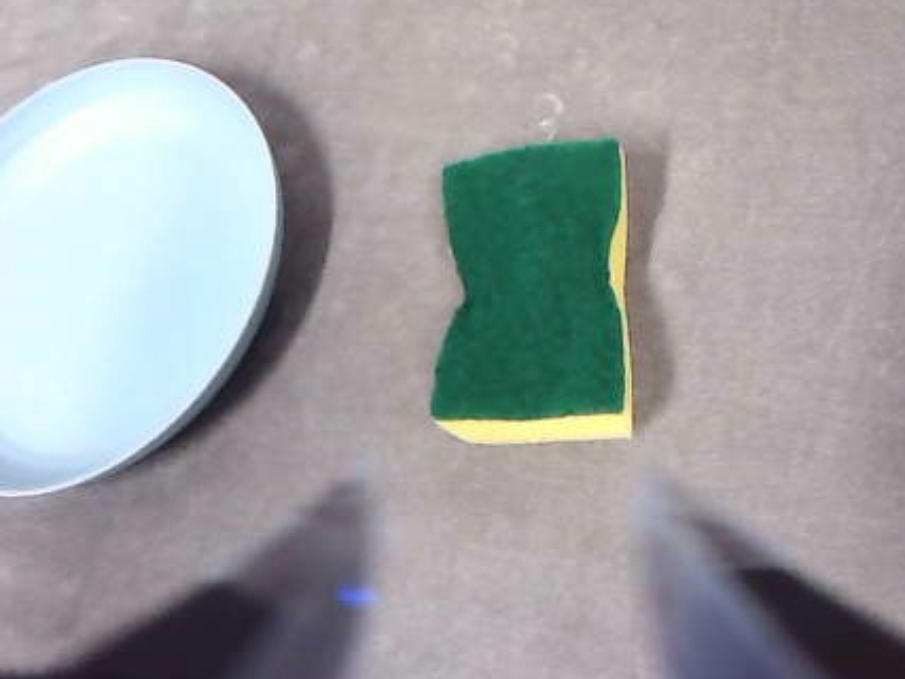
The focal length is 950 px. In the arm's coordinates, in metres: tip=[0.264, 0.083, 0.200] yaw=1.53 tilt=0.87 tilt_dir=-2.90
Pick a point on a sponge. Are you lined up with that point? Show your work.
Sponge: at (535, 291)
Going straight down, the gripper lands at: (689, 653)
Offset right in the image ≈ -0.039 m
Offset up in the image ≈ 0.111 m
Image right, in the arm's axes = (cos(yaw), sin(yaw)) = (cos(1.53), sin(1.53)) = (0.041, 0.999)
Image up, in the arm's axes = (-sin(yaw), cos(yaw)) = (-0.999, 0.041)
Move = offset right · image right + offset up · image up = -0.039 · (0.041, 0.999) + 0.111 · (-0.999, 0.041) = (-0.112, -0.034) m
Goal = tip + move = (0.264, 0.083) + (-0.112, -0.034) = (0.152, 0.049) m
Length of the move = √((-0.112)² + (-0.034)²) = 0.117 m
Lined up (within 0.02 m)? 0.117 ≥ 0.02, so no
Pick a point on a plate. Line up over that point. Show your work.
Plate: at (85, 274)
Going straight down, the gripper lands at: (689, 653)
Offset right in the image ≈ -0.257 m
Offset up in the image ≈ 0.166 m
Image right, in the arm's axes = (cos(yaw), sin(yaw)) = (cos(1.53), sin(1.53)) = (0.041, 0.999)
Image up, in the arm's axes = (-sin(yaw), cos(yaw)) = (-0.999, 0.041)
Move = offset right · image right + offset up · image up = -0.257 · (0.041, 0.999) + 0.166 · (-0.999, 0.041) = (-0.176, -0.250) m
Goal = tip + move = (0.264, 0.083) + (-0.176, -0.250) = (0.088, -0.167) m
Length of the move = √((-0.176)² + (-0.250)²) = 0.306 m
Lined up to begin with (within 0.02 m)? 0.306 ≥ 0.02, so no
